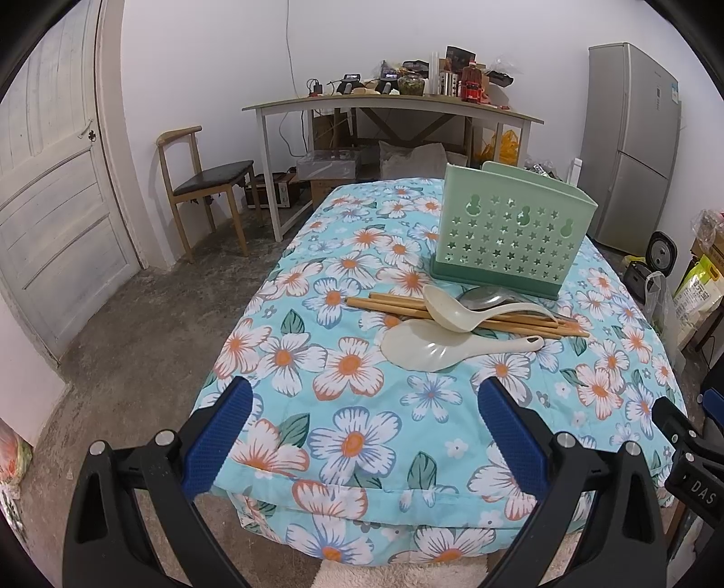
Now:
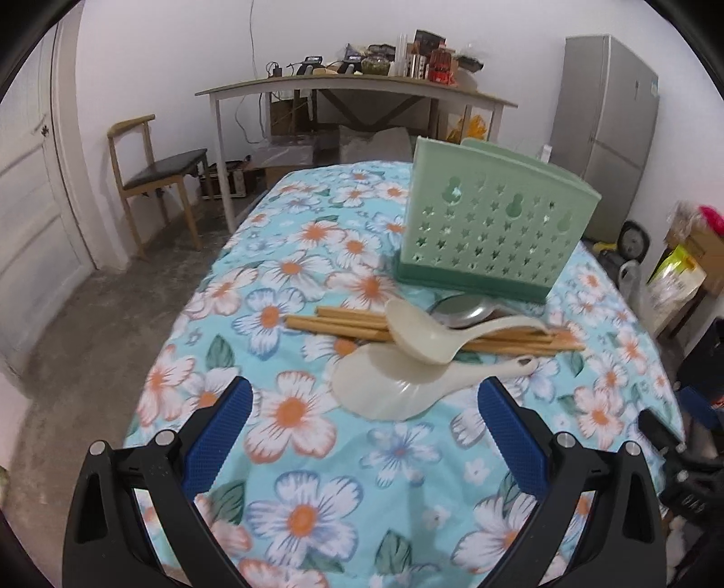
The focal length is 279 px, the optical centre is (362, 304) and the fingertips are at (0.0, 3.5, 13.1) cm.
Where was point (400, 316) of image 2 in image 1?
[434, 297]
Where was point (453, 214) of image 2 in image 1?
[475, 223]
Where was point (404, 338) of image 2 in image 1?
[436, 312]
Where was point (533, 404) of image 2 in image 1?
[539, 373]
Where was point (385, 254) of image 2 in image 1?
[423, 257]
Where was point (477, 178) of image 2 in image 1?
[492, 194]
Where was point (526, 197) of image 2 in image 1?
[532, 209]
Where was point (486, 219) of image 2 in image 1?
[501, 227]
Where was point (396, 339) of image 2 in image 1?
[431, 314]
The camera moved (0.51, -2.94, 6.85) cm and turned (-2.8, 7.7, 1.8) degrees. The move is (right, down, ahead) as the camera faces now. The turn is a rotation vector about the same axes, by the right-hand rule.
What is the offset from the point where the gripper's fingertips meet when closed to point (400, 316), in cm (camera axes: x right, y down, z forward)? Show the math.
Match in image 1: (434, 297)
Lens distortion: small
With the camera's turn undone = (434, 297) rotated by (2.8, -7.7, -1.8) degrees = (395, 282)
Disparity in y = 282 - 316 = -34 px
Pixels from centre = 282 - 304 = -22 px
Depth = (focal length × move down - pixels from centre × move ahead) / disparity = (279 × (-2.94) - (-22) × 6.85) / (-34) = (-820.26 - (-150.7)) / (-34) = -669.56 / (-34) = 19.7 cm
Right of the camera = (x - centre x) × depth / focal length = (400 - 362) × 19.7 / 279 = 2.7 cm
Down from the camera = (y - centre y) × depth / focal length = (316 - 304) × 19.7 / 279 = 0.8 cm
Offset = (right, down, depth) - fingertips = (2.7, 0.8, 19.7) - (0.0, 3.5, 13.1) = (2.7, -2.7, 6.6) cm
If I closed now, would that point be between the fingertips? no
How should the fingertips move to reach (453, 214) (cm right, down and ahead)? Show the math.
Match in image 1: (475, 223)
Lens distortion: too large to triangulate
Estimated depth ≈ 22.6 cm
Right of the camera ≈ 8.0 cm
Down from the camera ≈ -7.9 cm
Offset = (right, down, depth) - fingertips = (8.0, -7.9, 22.6) - (0.0, 3.5, 13.1) = (8.0, -11.4, 9.5) cm
If I closed now, would that point be between the fingertips? no
